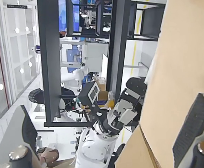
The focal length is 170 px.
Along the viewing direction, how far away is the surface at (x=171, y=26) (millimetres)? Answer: about 206 millimetres
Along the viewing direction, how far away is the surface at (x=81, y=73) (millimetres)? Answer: about 1613 millimetres
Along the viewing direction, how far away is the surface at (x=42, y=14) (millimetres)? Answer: about 664 millimetres
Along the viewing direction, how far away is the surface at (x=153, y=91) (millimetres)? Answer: about 253 millimetres
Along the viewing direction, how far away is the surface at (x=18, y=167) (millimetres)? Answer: about 72 millimetres
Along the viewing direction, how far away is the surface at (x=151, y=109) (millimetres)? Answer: about 258 millimetres
